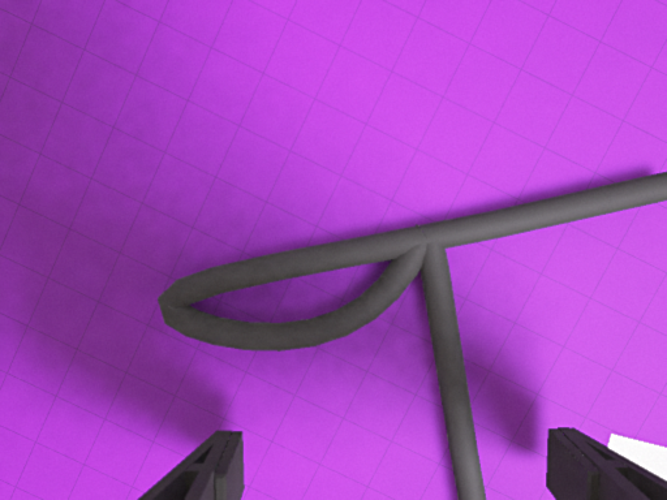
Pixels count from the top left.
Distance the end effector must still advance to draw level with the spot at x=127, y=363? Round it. 1 centimetre.
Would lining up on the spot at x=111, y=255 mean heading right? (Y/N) N.
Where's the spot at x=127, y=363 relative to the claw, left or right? Left.
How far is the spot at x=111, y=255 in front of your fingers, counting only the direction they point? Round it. 1 centimetre.
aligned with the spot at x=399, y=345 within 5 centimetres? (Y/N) Y.
